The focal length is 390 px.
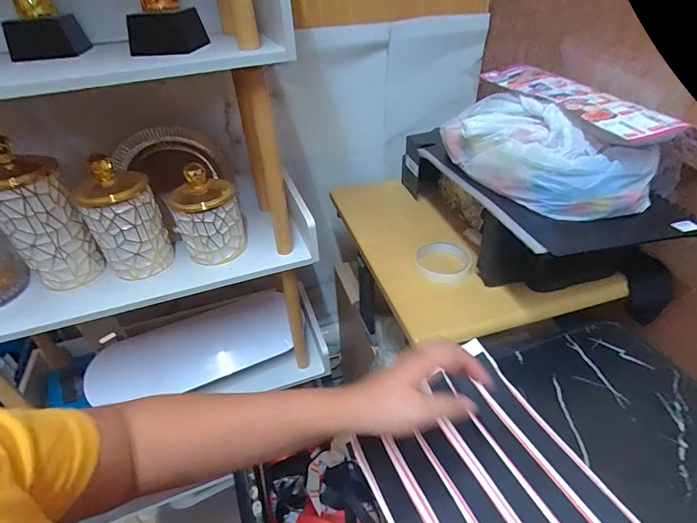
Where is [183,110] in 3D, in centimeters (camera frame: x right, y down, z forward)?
(-32.1, -29.5, 76.3)

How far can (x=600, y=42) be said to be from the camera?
0.640 metres

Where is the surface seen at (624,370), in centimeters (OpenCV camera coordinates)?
(35.3, 13.9, 50.1)

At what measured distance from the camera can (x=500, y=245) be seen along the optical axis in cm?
54.9

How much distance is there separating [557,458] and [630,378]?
166 millimetres

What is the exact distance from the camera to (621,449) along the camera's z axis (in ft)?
1.403

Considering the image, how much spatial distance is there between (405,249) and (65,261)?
1.777 feet

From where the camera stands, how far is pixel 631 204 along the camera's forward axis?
0.492m

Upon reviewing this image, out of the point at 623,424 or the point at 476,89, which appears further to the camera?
the point at 476,89

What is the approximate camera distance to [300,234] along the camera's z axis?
25.35 inches

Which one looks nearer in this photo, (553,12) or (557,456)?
(557,456)

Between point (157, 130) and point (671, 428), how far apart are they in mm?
938

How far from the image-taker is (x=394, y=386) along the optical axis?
13.74 inches

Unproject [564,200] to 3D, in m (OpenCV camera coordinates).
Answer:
(0.268, -0.076, 0.485)

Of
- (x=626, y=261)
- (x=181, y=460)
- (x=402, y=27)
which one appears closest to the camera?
(x=181, y=460)

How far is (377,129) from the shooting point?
96.7cm

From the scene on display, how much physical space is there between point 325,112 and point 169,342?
25.76 inches

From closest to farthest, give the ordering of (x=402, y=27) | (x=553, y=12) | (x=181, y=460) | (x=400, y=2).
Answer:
(x=181, y=460), (x=553, y=12), (x=402, y=27), (x=400, y=2)

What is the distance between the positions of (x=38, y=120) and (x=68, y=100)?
10.4 centimetres

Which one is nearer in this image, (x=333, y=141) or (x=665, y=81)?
(x=665, y=81)

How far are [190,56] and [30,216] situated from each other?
0.329 m

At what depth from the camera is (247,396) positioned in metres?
0.379

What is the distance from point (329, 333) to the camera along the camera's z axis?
1.129m
